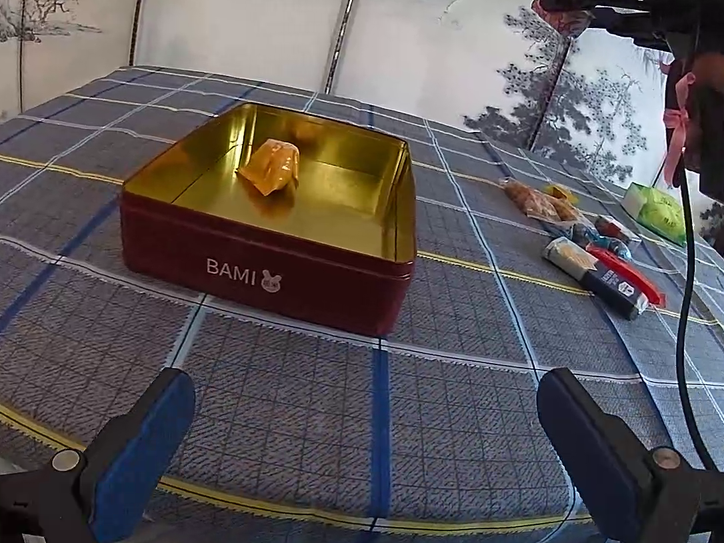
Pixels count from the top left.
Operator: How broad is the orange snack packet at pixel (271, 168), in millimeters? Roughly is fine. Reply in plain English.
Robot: Measured across, the orange snack packet at pixel (271, 168) comes to 49 millimetres.
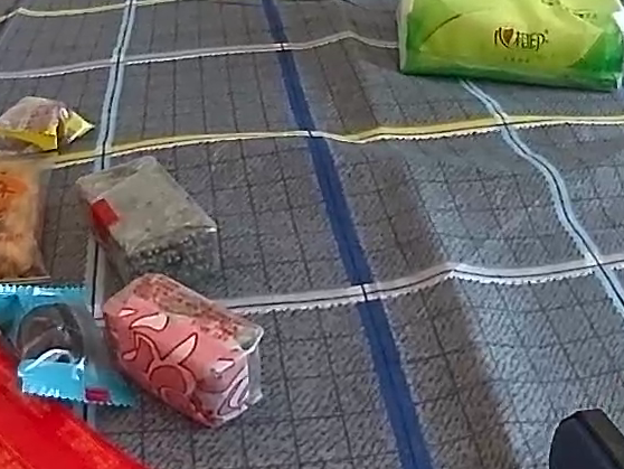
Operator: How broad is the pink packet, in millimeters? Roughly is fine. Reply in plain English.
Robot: Measured across, the pink packet comes to 36 millimetres.
